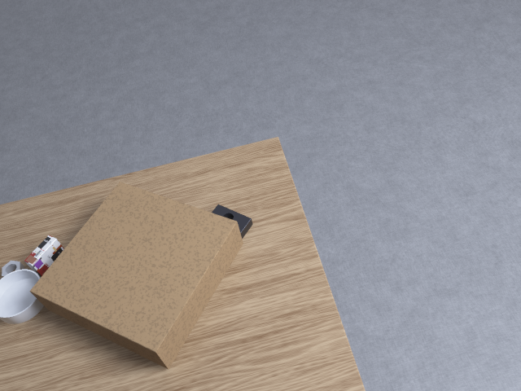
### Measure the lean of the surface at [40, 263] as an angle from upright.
1 deg

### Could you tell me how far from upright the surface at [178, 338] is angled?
0 deg

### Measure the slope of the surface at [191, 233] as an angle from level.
0 deg

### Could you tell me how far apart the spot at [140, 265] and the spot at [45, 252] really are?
0.198 m

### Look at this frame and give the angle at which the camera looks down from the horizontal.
50 deg

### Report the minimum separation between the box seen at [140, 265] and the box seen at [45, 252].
0.049 m

